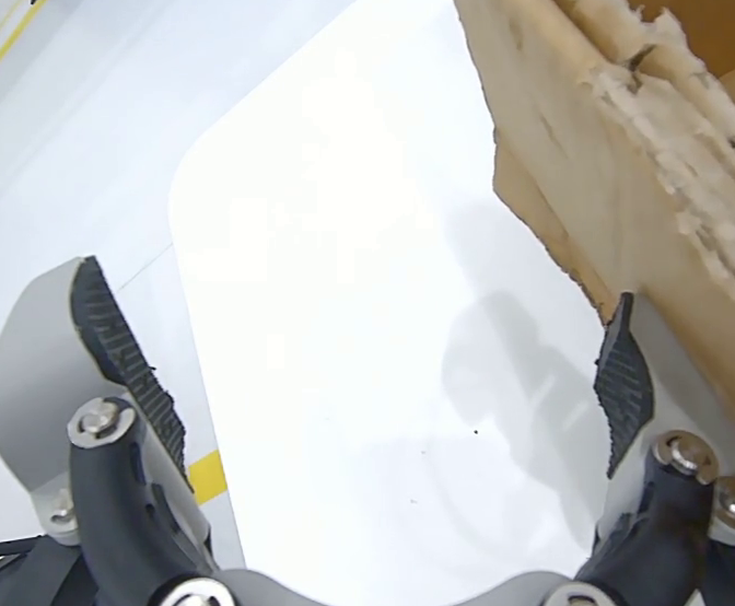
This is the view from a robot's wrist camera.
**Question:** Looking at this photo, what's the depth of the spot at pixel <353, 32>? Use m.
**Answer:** 0.328 metres

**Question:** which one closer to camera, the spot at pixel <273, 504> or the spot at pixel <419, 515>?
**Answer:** the spot at pixel <419, 515>

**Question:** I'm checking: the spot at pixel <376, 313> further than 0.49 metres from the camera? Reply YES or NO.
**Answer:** NO

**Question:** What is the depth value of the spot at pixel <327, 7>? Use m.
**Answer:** 1.337 metres

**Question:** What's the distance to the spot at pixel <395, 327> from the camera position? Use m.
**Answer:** 0.276 metres

